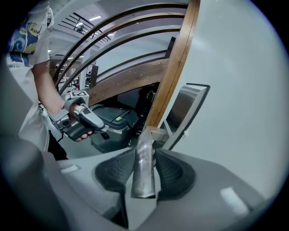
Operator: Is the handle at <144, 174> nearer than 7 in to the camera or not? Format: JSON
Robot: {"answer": true}
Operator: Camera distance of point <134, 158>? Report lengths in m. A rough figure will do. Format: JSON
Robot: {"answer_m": 0.10}
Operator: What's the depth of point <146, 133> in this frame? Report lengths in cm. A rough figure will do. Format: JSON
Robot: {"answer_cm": 13}
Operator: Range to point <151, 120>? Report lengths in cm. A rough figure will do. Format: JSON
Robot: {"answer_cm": 60}
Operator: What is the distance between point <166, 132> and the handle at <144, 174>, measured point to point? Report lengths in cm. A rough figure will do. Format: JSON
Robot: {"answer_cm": 9}
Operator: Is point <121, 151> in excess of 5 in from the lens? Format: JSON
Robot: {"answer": false}
